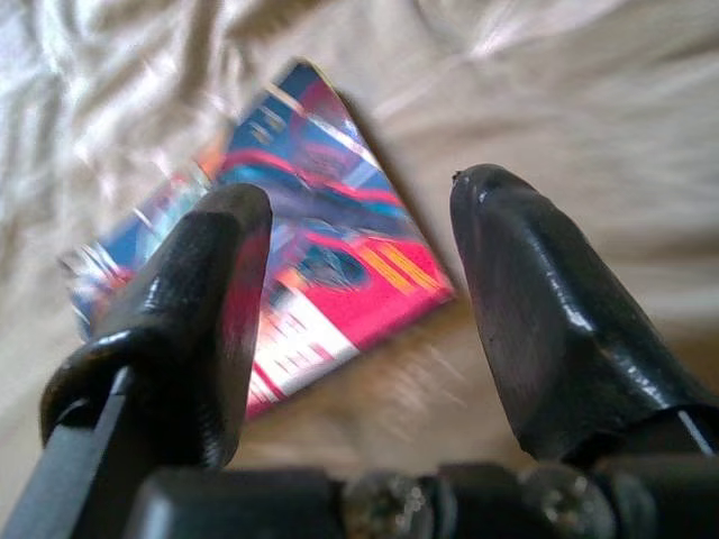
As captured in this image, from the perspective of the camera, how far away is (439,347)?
0.196 meters

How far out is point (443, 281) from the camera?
194mm

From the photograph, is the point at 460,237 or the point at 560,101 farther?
the point at 560,101

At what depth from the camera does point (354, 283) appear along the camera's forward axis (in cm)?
20.9

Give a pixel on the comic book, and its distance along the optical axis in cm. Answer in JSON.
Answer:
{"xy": [327, 257], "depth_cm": 21.8}

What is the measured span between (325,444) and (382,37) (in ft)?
0.700

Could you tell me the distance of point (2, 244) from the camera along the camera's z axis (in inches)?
13.42

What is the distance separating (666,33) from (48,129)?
407 millimetres

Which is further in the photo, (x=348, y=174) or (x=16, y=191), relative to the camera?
(x=16, y=191)

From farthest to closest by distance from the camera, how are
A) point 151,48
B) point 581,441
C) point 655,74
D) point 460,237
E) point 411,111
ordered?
point 151,48
point 411,111
point 655,74
point 460,237
point 581,441

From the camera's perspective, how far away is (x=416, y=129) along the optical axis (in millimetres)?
221

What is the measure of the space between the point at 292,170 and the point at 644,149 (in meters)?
0.163

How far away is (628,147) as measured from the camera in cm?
18.1

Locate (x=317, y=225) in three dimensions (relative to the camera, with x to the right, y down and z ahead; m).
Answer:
(-0.019, -0.020, 0.225)

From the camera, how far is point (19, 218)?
340mm

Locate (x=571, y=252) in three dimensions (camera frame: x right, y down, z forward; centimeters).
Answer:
(3.1, -0.2, 6.3)

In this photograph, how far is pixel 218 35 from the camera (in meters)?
0.293

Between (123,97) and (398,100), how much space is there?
8.38 inches
